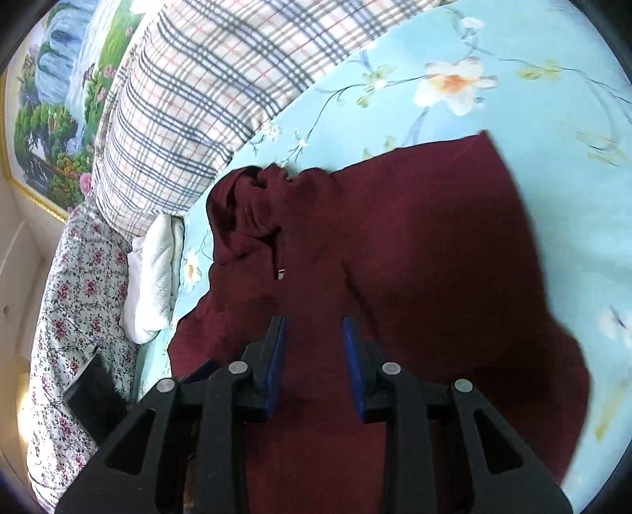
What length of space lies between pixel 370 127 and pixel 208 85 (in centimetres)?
29.4

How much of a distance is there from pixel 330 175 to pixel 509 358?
0.241 metres

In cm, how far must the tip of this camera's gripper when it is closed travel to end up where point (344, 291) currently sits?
6.2

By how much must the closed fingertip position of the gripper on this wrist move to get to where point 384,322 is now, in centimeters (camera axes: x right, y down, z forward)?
(4.6, 0.5, 2.4)

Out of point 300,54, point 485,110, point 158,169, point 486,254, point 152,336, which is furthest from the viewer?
point 152,336

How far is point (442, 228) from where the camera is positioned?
0.147 metres

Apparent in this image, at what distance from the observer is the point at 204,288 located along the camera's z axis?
1.399 feet

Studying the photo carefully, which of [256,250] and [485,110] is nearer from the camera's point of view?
[485,110]

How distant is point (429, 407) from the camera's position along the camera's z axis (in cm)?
6.4

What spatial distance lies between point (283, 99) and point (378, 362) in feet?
1.366

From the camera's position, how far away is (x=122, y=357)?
519 millimetres

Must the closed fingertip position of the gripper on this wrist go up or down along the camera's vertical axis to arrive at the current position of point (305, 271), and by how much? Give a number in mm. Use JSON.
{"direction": "up", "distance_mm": 26}

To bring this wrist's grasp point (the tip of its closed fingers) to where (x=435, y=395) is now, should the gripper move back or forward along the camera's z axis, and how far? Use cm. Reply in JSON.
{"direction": "back", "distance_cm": 6.2}

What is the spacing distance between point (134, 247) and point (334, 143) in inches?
29.18

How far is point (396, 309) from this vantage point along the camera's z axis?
150 mm

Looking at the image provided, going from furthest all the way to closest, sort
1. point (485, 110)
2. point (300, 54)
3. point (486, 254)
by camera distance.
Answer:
point (300, 54), point (485, 110), point (486, 254)

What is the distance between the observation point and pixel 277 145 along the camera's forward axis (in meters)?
0.368

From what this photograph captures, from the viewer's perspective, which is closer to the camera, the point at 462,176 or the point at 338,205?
the point at 462,176

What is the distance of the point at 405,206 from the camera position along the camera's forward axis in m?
0.177

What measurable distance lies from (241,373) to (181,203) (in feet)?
1.983

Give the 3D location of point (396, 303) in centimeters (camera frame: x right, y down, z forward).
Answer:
(5.4, 2.8, 15.1)

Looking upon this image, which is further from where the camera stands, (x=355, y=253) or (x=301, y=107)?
(x=301, y=107)

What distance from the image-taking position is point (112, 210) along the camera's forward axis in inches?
21.98

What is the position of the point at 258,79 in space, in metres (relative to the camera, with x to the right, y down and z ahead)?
(-0.091, -0.298, 0.312)

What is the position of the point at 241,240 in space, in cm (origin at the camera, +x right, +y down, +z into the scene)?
(-9.3, -2.5, 30.4)

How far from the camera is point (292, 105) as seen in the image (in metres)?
0.345

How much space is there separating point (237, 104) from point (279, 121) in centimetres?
8.7
